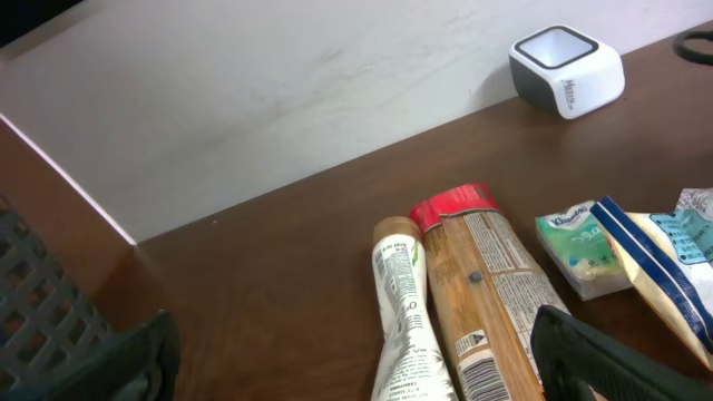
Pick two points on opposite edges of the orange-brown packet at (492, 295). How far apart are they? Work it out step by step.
Real size ≈ 8.1 cm
Edges: (436, 309), (550, 281)
Apparent size = √((550 − 436)² + (309 − 281)²) = 117 px
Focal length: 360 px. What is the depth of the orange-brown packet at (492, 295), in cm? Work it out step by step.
Distance = focal length × real size / apparent size = 360 × 8.1 / 117 = 24.9 cm
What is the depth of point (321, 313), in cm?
35.2
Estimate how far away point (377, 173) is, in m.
0.551
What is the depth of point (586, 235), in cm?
26.3
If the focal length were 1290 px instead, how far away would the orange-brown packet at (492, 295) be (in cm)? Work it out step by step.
Distance = focal length × real size / apparent size = 1290 × 8.1 / 117 = 89.3 cm
